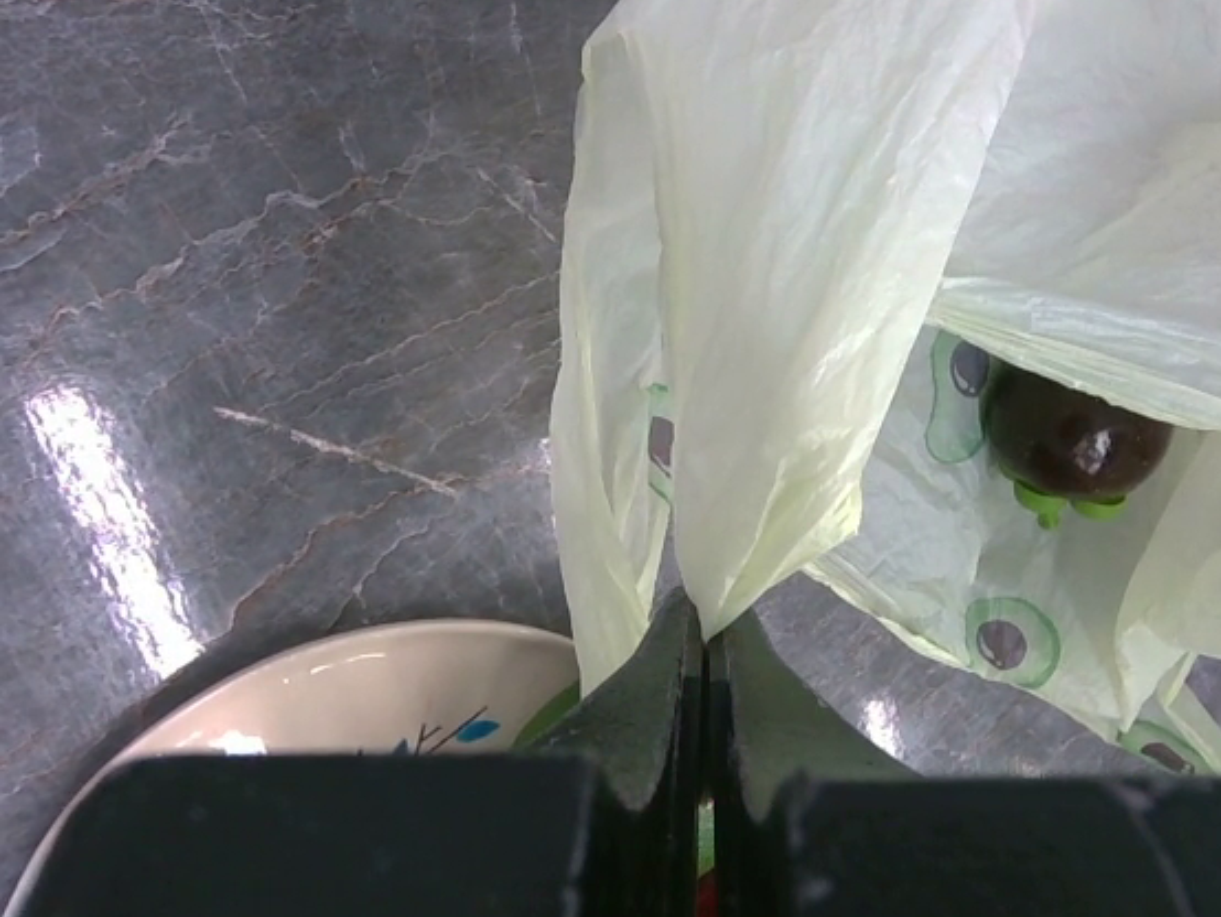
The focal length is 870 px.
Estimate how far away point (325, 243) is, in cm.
22.2
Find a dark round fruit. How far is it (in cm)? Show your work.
Location: (1065, 441)
Edge pixels: (981, 412), (1148, 475)
Size in the image = √((1148 - 981)² + (475 - 412)²) = 178 px
Physical size ≈ 6.4 cm
Depth = focal length · physical size / size in the image = 870 · 6.4 / 178 = 31.3 cm
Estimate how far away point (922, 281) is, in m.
0.15
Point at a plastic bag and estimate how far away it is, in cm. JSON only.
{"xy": [761, 95], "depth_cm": 15.1}
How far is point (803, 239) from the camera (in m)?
0.14
